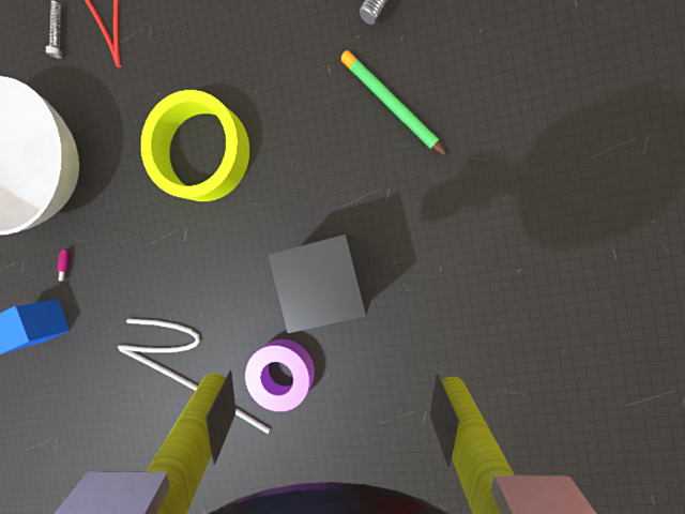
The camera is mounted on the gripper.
Going straight from the plug seen at (63,263) to the block seen at (320,283) covers 30 centimetres.
The pen seen at (392,102) lies at roughly 26 centimetres from the camera.
In the comparison between the spot at pixel (453,212) and the plug seen at (63,263), the closer to the camera is the spot at pixel (453,212).
The distance from the camera to the spot at pixel (515,379) is 26 centimetres.
The block seen at (320,283) sits 22 centimetres from the camera.
The camera depth at the bowl seen at (32,159) is 32 centimetres.
How much farther the spot at pixel (88,130) is than the spot at pixel (583,168) from the camera: 7 centimetres.
